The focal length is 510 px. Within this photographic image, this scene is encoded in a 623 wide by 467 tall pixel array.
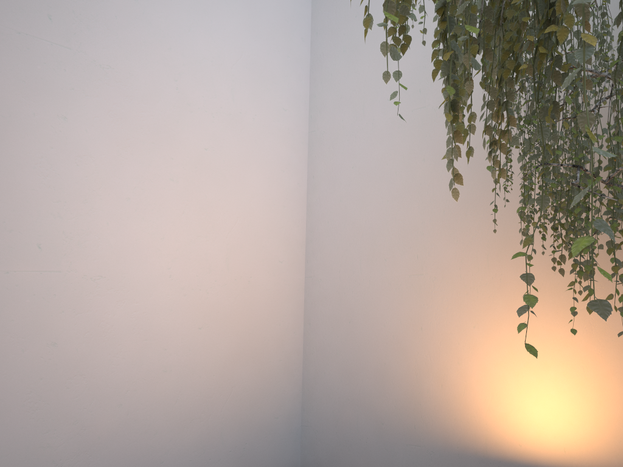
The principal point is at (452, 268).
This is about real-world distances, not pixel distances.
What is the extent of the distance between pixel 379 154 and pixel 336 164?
0.31m

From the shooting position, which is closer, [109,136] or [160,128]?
[109,136]

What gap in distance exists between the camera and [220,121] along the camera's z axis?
2583mm

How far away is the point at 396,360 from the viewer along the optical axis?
8.87 feet

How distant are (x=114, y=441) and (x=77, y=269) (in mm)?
733

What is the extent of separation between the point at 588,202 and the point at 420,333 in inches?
48.2

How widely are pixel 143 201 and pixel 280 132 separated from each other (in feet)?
2.94

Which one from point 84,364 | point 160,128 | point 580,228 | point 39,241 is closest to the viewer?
point 580,228

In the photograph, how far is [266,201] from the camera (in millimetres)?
2823

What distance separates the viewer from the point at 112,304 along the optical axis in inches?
84.1

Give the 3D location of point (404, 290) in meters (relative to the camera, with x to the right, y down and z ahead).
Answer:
(-0.27, 0.12, 2.70)

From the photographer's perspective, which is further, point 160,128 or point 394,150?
point 394,150

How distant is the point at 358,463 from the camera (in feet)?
9.19

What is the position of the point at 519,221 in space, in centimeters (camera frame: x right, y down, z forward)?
(29, -22, 239)

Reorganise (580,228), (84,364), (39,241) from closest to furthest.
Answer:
(580,228) < (39,241) < (84,364)

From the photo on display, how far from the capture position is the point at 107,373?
2118 mm

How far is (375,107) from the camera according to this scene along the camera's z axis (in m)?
2.85

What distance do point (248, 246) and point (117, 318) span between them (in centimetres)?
73

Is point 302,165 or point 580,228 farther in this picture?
point 302,165

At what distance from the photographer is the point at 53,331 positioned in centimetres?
196

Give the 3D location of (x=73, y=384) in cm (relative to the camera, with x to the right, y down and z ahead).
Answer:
(-149, 46, 201)

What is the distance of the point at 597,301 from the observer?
602mm

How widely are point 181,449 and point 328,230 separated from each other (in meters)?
1.33
